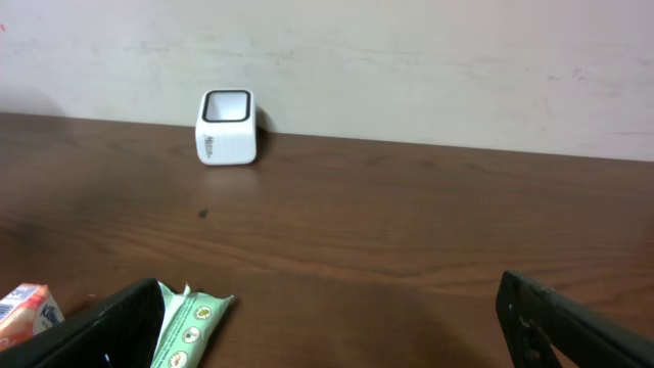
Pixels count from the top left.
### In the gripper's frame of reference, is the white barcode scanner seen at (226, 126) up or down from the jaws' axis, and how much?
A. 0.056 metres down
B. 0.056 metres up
A

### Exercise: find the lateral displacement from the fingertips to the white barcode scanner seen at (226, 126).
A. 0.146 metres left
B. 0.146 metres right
A

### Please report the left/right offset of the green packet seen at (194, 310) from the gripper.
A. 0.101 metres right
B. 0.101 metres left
B

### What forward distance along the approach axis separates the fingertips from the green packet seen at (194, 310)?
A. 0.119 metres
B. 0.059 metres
A

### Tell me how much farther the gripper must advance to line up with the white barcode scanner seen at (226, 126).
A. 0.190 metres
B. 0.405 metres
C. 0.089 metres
B

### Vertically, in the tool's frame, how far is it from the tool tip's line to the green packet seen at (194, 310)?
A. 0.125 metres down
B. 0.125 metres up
A

